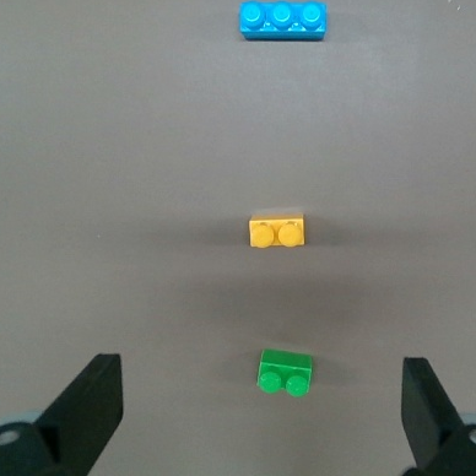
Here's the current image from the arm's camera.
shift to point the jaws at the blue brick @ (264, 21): left by 2.3 cm, then up by 20.9 cm
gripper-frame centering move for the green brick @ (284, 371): left by 0.3 cm, then down by 19.0 cm
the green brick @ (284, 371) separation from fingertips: 42.8 cm
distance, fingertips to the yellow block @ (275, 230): 38.0 cm
